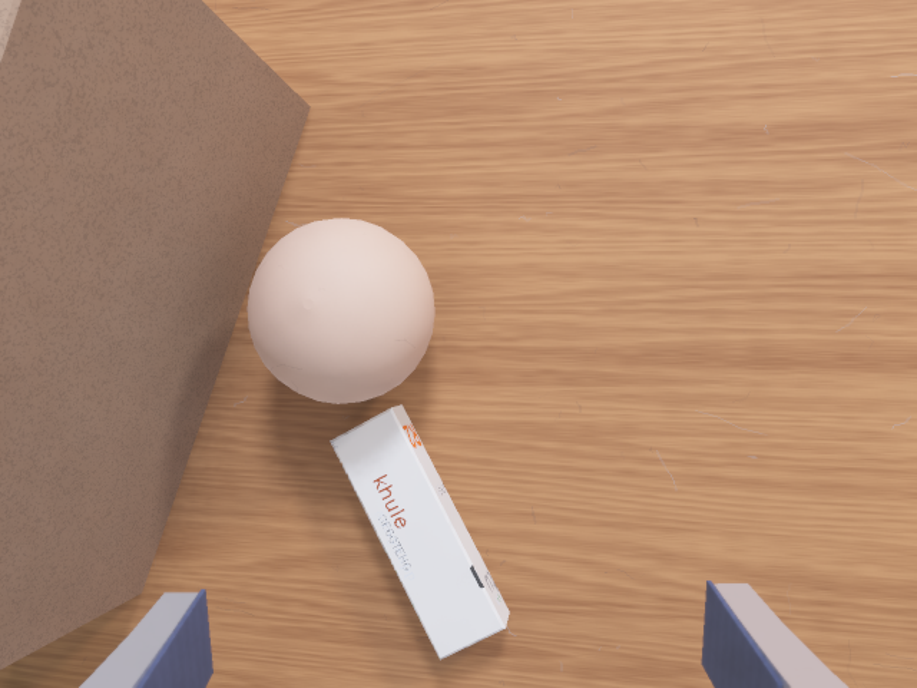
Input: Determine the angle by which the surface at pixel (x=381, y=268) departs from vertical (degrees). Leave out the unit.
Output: 41
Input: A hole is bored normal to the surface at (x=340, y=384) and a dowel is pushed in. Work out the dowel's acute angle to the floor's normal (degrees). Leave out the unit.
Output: 54
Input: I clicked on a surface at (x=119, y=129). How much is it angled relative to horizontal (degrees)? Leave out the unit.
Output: 90
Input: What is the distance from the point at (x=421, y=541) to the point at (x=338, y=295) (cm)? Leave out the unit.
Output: 8.6
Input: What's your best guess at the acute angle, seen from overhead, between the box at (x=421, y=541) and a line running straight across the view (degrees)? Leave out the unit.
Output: 62
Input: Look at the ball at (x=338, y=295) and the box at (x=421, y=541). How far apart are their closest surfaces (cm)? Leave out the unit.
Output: 0.7
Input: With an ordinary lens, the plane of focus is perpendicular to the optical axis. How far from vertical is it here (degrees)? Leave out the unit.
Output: 81
